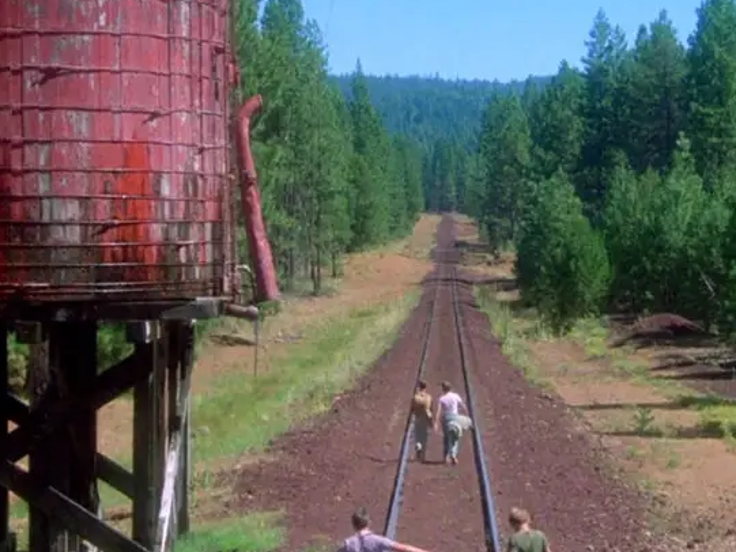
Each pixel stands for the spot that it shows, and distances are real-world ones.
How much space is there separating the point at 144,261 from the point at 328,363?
99.7ft

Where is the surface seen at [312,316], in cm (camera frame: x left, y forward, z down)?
(241, 7249, 174)

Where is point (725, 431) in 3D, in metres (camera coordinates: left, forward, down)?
(-5.90, 27.41, 2.57)

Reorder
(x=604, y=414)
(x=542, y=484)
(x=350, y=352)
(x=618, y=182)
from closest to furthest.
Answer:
(x=542, y=484) → (x=604, y=414) → (x=350, y=352) → (x=618, y=182)

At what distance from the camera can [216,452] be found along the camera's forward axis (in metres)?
25.8

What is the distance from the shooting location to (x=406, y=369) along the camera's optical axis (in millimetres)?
40368

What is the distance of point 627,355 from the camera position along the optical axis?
4910 centimetres

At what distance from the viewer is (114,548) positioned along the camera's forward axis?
48.7ft

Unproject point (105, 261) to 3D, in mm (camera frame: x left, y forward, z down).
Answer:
(2275, 14548, -123)

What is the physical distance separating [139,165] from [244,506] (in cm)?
660

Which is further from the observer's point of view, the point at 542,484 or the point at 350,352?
the point at 350,352

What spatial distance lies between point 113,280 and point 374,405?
17.4 metres

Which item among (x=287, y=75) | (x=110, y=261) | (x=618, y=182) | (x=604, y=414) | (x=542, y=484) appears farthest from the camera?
(x=618, y=182)

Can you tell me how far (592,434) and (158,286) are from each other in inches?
560

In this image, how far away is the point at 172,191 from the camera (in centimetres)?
1498

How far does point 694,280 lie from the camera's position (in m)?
58.6

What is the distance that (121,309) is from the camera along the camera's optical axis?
14.6 metres

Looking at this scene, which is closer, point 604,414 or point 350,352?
point 604,414

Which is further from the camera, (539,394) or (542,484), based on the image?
(539,394)

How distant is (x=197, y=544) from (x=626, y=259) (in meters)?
52.2

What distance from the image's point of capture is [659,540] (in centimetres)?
1709

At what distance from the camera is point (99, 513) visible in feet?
56.9

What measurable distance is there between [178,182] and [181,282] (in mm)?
892
